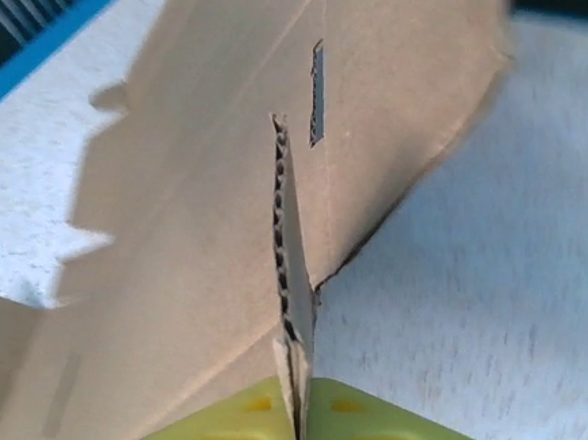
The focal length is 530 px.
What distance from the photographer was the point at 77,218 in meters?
0.455

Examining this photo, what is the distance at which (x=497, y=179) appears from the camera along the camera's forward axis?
36.0 centimetres

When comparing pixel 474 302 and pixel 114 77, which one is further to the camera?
pixel 114 77

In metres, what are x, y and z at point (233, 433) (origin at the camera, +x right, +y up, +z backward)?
(-0.008, -0.029, -0.072)

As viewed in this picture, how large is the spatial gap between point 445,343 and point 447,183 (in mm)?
116

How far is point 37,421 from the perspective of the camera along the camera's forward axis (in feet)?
1.158

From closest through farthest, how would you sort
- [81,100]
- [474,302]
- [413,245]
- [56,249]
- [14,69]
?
[474,302] → [413,245] → [56,249] → [81,100] → [14,69]

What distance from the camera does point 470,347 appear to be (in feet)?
0.999

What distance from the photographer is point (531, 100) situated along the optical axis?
0.389m

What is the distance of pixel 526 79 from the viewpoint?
40.1 cm

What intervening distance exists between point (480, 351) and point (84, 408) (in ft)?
0.821

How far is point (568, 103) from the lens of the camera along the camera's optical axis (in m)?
0.378

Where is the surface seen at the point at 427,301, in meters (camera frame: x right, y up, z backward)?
(0.082, -0.050, -0.327)

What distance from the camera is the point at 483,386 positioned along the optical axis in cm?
29.1

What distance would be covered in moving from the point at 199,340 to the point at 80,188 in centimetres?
21.6

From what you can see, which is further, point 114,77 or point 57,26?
point 57,26

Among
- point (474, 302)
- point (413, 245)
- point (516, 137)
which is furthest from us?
point (516, 137)

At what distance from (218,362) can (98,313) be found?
119mm

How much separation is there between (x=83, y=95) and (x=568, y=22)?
0.470 metres

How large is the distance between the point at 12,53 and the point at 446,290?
24.79 inches

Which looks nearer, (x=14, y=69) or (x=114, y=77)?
(x=114, y=77)

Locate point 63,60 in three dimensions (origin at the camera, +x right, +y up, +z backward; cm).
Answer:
(-27.2, 18.8, -61.7)

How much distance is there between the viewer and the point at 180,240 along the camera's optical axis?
1.262ft
